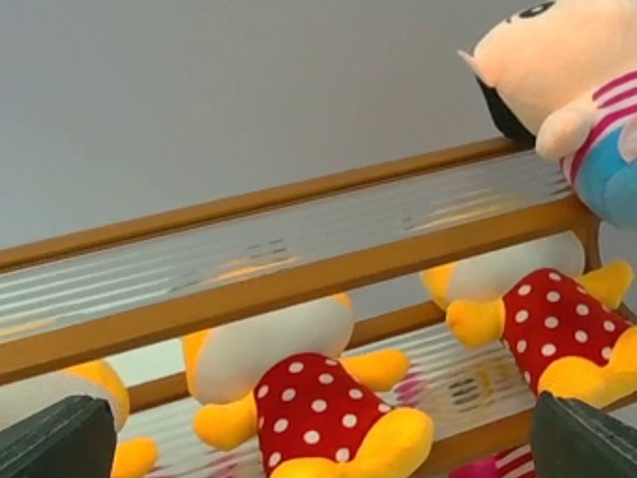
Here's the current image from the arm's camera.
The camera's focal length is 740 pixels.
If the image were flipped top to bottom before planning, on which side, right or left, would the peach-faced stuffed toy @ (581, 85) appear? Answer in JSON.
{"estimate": "right"}
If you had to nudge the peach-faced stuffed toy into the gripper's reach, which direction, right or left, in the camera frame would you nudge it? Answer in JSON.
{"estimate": "left"}
